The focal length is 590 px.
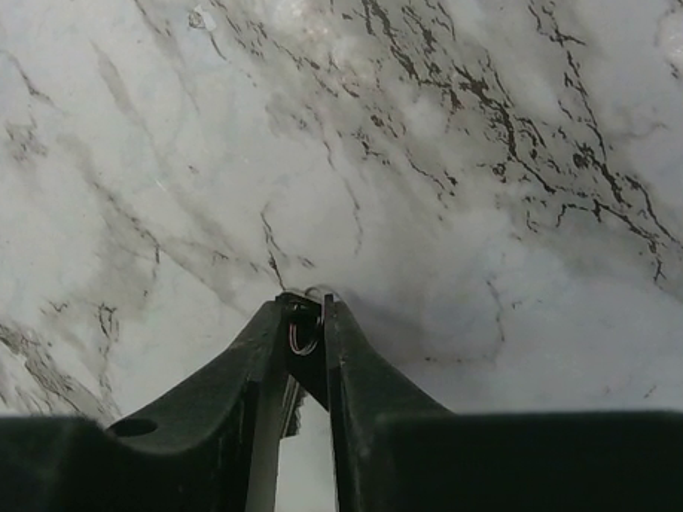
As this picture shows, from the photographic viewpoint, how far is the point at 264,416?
0.100m

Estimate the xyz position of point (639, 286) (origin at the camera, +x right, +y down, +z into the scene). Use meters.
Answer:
(0.065, 0.007, 0.129)

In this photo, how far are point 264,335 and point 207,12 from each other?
0.260 feet

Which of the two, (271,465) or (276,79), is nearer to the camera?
(271,465)

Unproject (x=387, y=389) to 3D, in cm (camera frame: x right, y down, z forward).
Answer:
(0.7, 2.0, 9.0)

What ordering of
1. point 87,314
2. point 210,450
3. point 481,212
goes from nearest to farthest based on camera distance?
point 210,450 → point 481,212 → point 87,314

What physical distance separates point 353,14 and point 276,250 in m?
0.063

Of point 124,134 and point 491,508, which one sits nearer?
point 491,508

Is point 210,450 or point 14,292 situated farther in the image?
point 14,292

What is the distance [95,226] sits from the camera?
0.177 metres

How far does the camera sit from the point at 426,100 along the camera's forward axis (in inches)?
5.07

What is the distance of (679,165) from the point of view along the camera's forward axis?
11.7 centimetres

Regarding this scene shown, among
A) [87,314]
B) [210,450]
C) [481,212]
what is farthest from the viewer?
[87,314]

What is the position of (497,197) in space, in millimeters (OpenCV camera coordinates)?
(35, -13, 132)

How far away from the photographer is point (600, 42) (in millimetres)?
113

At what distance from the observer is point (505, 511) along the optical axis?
0.031m

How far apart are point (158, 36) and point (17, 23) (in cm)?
4.8

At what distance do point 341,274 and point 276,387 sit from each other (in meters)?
0.042

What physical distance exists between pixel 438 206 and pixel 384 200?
0.51 inches

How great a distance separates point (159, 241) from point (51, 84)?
0.178ft

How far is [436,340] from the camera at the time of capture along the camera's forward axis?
151mm

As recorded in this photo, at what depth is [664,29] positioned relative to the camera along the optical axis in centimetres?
10.9

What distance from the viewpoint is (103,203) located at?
0.172 meters
